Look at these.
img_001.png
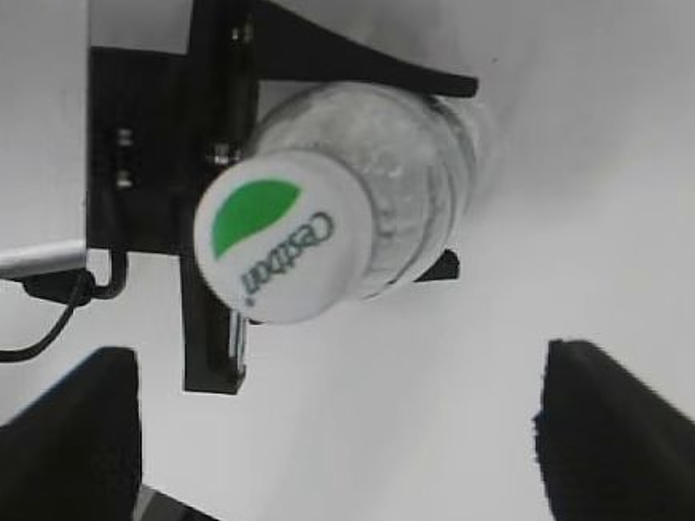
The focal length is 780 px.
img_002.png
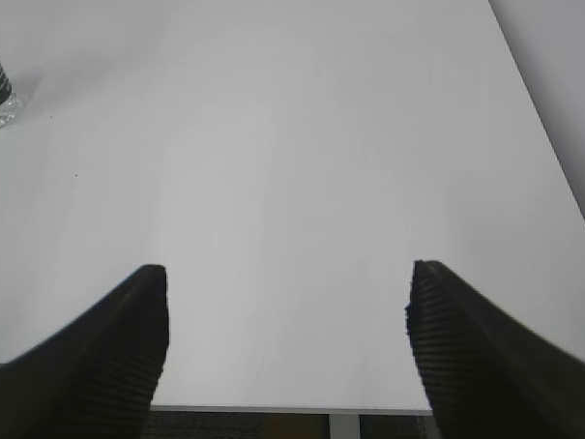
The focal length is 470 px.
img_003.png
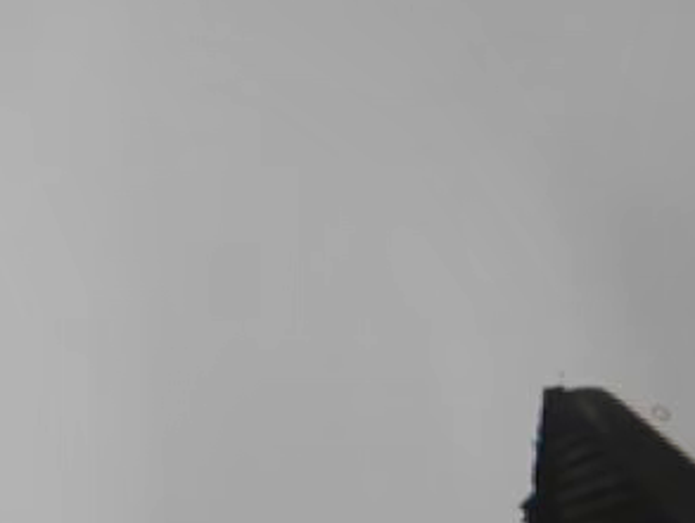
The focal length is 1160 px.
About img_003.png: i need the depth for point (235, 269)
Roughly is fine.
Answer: 16 inches
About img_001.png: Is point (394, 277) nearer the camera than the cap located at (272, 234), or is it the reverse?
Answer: the cap located at (272, 234)
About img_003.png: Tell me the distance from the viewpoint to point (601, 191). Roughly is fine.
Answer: 18 inches
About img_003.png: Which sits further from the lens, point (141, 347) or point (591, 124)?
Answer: point (591, 124)
